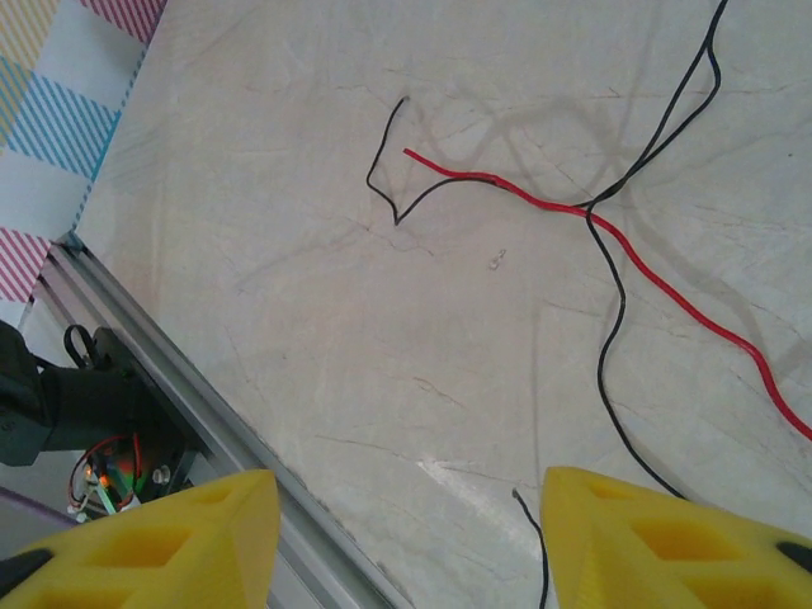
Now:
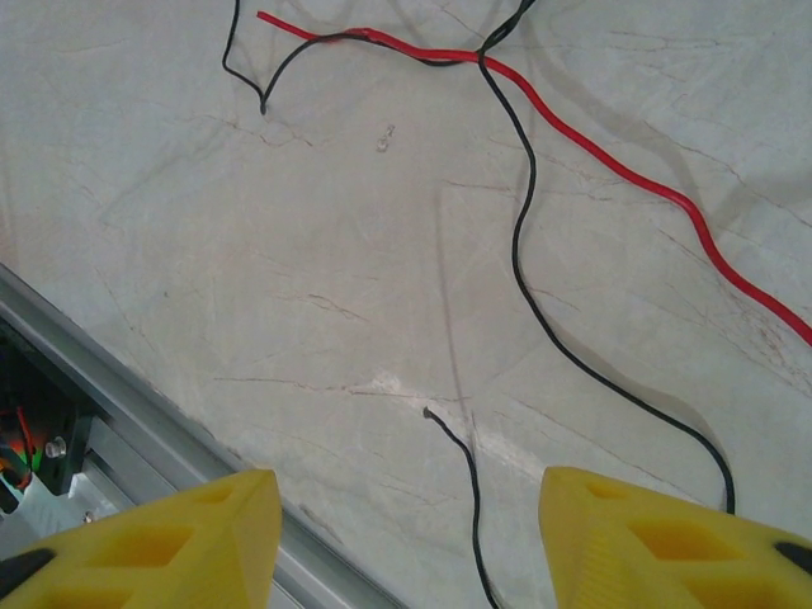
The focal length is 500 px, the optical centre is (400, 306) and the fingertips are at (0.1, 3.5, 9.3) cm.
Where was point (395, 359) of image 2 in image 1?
[484, 443]
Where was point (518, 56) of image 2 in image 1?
[616, 212]
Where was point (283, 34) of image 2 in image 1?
[420, 166]
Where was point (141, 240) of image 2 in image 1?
[269, 308]
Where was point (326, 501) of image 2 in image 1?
[403, 562]
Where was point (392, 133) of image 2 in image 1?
[503, 256]
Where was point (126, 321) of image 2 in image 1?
[243, 374]
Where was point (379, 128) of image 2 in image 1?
[493, 250]
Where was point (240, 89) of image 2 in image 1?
[377, 201]
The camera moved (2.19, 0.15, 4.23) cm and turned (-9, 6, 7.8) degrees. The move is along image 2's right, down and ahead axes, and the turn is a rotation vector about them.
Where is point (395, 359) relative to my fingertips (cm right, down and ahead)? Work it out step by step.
In image 1: (484, 443)
Lens distortion: small
Without the rotation = (484, 443) rotated by (9, -6, -7.8) degrees = (441, 352)
Disparity in x = 441 - 395 = 46 px
Pixels from centre = 441 - 400 = 41 px
Depth = (focal length * move right - pixels from centre * move ahead) / disparity = (500 * 2.19 - 41 * 4.23) / 46 = (1095 - 173.43) / 46 = 921.57 / 46 = 20.0 cm
Right of the camera = (x - centre x) * depth / focal length = (395 - 400) * 20.0 / 500 = -0.2 cm
Down from the camera = (y - centre y) * depth / focal length = (359 - 306) * 20.0 / 500 = 2.1 cm
Offset = (right, down, depth) - fingertips = (-0.2, 2.1, 20.0) - (0.1, 3.5, 9.3) = (-0.3, -1.4, 10.7) cm
If I closed now, would that point be between the fingertips? no
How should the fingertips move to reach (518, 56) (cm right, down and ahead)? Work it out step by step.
In image 1: (616, 212)
Lens distortion: small
Without the rotation = (616, 212) rotated by (9, -6, -7.8) degrees = (545, 107)
Disparity in y = 107 - 56 = 51 px
Pixels from centre = 107 - 306 = -199 px
Depth = (focal length * move down - pixels from centre * move ahead) / disparity = (500 * 0.15 - (-199) * 4.23) / 51 = (75 - (-841.77)) / 51 = 916.77 / 51 = 18.0 cm
Right of the camera = (x - centre x) * depth / focal length = (518 - 400) * 18.0 / 500 = 4.2 cm
Down from the camera = (y - centre y) * depth / focal length = (56 - 306) * 18.0 / 500 = -9.0 cm
Offset = (right, down, depth) - fingertips = (4.2, -9.0, 18.0) - (0.1, 3.5, 9.3) = (4.1, -12.5, 8.7) cm
If I closed now, would that point be between the fingertips? no
